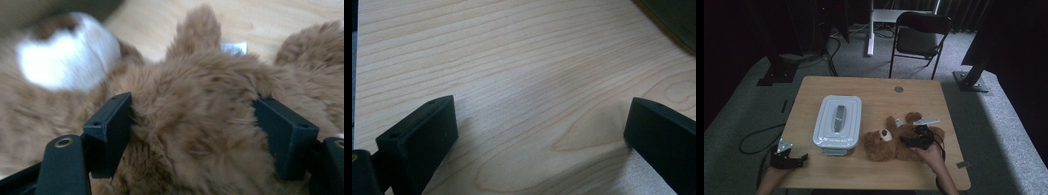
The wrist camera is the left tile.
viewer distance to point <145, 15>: 0.258 m
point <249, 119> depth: 0.094 m
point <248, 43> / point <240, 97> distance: 0.136 m
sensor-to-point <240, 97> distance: 0.102 m
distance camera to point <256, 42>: 0.209 m
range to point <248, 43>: 0.210 m
